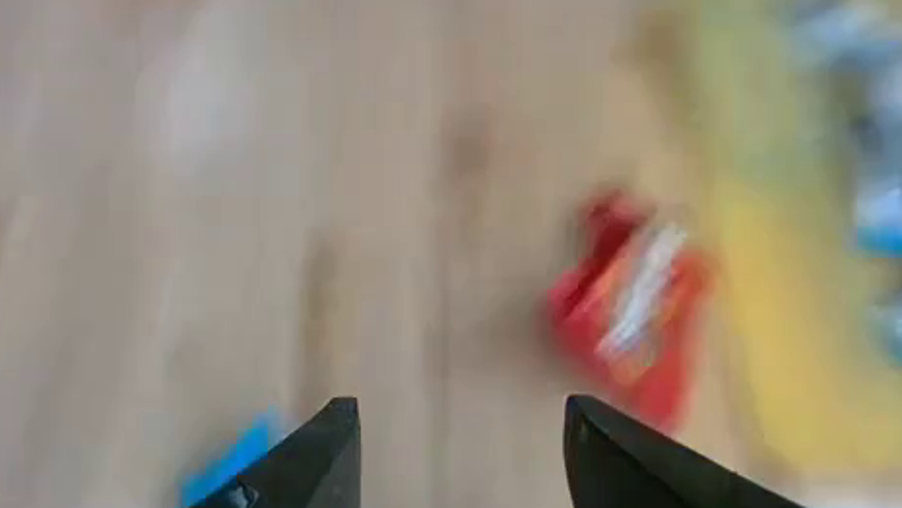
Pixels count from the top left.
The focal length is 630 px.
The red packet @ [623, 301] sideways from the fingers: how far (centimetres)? I'd say 6.1 cm to the right.
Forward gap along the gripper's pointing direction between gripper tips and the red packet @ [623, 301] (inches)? Still 4.6 in.
